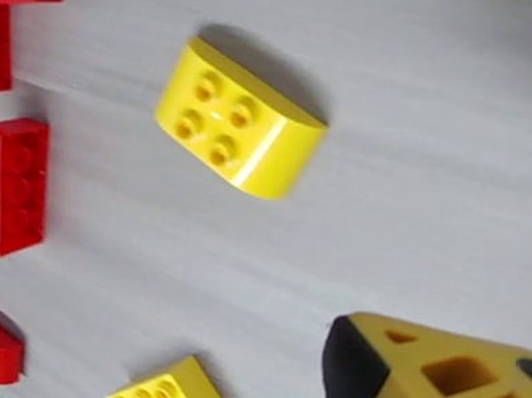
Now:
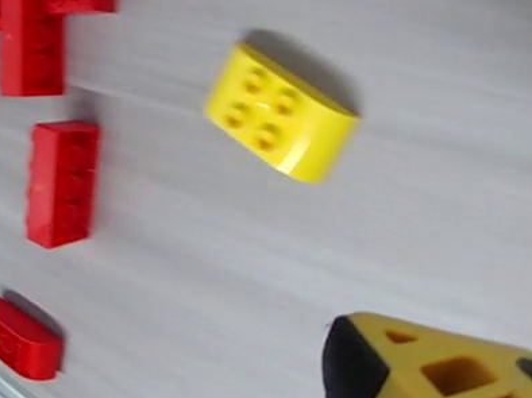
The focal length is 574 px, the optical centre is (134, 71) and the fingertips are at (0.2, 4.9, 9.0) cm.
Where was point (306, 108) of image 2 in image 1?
[264, 118]
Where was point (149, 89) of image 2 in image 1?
[99, 87]
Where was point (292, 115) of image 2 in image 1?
[248, 125]
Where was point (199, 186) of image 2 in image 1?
[153, 195]
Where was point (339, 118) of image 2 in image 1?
[302, 128]
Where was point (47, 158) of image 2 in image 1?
out of view
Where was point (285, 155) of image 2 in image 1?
[241, 170]
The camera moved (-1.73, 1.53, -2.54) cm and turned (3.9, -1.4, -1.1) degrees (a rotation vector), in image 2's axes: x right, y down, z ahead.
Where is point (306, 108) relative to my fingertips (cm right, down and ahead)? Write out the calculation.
Same point in image 1: (264, 118)
Lens distortion: small
With the camera's turn undone = (264, 118) rotated by (-3.9, 1.4, 1.1) degrees = (279, 161)
Parallax in y = 161 − 108 = 53 px
Pixels from centre = 161 − 71 = 90 px
Depth = (focal length × move down − pixels from centre × move ahead) ÷ parallax = (574 × 1.53 − 90 × (-2.54)) ÷ 53 = (878.22 − (-228.6)) ÷ 53 = 1106.82 ÷ 53 = 20.9 cm
Right of the camera ≈ 6.5 cm
Down from the camera ≈ 1.4 cm
From the fingertips = (right, down, depth) − fingertips = (6.5, 1.4, 20.9) − (0.2, 4.9, 9.0) = (6.3, -3.5, 11.9) cm
Between the fingers? no
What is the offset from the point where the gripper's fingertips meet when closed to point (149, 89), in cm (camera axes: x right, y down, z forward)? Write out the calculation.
Same point in image 1: (99, 87)
Lens distortion: small
With the camera's turn undone = (99, 87) rotated by (-3.9, 1.4, 1.1) degrees = (112, 126)
Parallax in x = 112 − 149 = -37 px
Pixels from centre = 112 − 134 = -22 px
Depth = (focal length × move right − pixels from centre × move ahead) ÷ parallax = (574 × (-1.73) − (-22) × (-2.54)) ÷ (-37) = (-993.02 − 55.88) ÷ (-37) = -1048.9 ÷ (-37) = 28.3 cm
Right of the camera = (x − centre x) × depth ÷ focal length = (149 − 134) × 28.3 ÷ 574 = 0.7 cm
Down from the camera = (y − centre y) × depth ÷ focal length = (89 − 71) × 28.3 ÷ 574 = 0.9 cm
From the fingertips = (right, down, depth) − fingertips = (0.7, 0.9, 28.3) − (0.2, 4.9, 9.0) = (0.5, -4.0, 19.3) cm
Between the fingers? no
